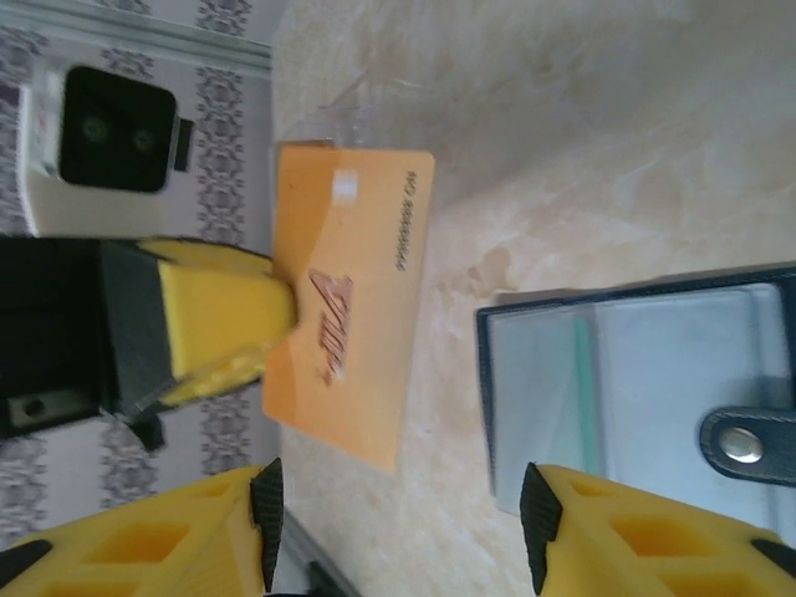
what correction lines the end effector up with the orange card at (353, 311)? horizontal and vertical
Give it in millimeters.
left: 13 mm / up: 11 mm
How far is the orange card at (353, 311) in front of your fingers, counting only the gripper's forward direction?
[1] 118 mm [2] 257 mm [3] 25 mm [4] 54 mm
[4]
